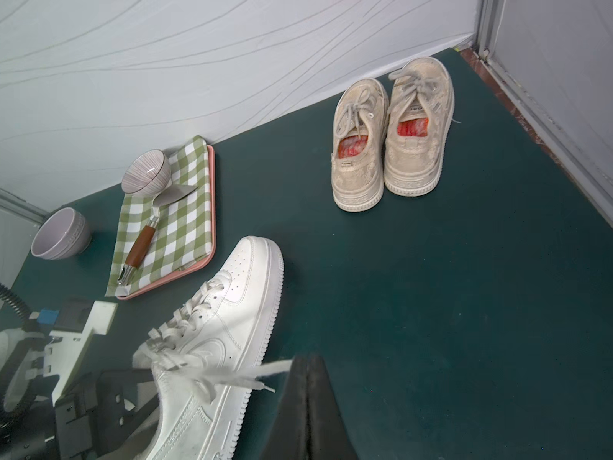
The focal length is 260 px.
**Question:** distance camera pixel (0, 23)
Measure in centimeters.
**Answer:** 39.9 cm

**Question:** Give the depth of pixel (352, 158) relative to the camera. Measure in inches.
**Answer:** 13.7 in

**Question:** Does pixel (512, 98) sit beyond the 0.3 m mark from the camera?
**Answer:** yes

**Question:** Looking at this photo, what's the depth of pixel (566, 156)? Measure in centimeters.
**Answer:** 34.7 cm

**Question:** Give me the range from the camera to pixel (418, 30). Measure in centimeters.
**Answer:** 49.6 cm

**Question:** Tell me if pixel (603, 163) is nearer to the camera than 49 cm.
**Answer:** yes

